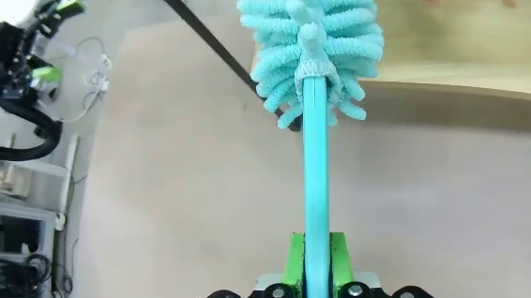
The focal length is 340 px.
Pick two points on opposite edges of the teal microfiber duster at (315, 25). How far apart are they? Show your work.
Actual size ≈ 5.1 cm
Endpoints: (255, 32), (375, 19)
Size in pixels = √((375 − 255)² + (32 − 19)²) = 121 px
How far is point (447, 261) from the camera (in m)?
0.382
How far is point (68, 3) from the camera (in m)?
0.319
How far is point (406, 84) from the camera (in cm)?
28.3
